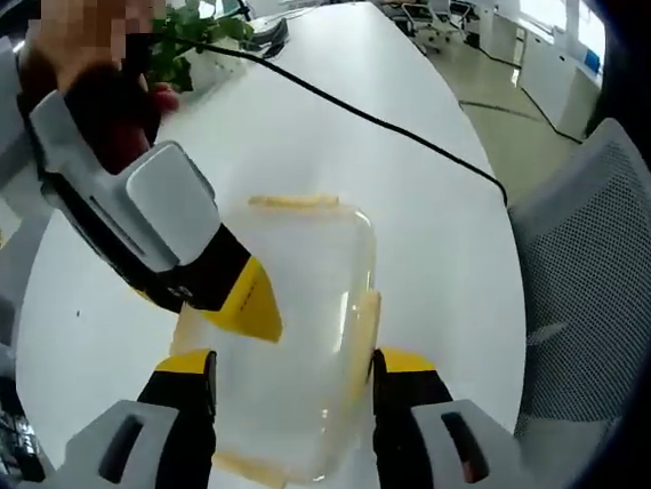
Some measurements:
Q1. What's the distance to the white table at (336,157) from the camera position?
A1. About 27cm.

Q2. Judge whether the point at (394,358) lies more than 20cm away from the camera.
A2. No.

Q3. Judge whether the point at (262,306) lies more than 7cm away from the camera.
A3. Yes.

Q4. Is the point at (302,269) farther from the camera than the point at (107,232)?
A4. Yes.

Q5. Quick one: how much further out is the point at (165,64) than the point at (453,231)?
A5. About 11cm.

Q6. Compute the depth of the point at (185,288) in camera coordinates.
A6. About 7cm.

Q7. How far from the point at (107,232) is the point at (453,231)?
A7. About 26cm.

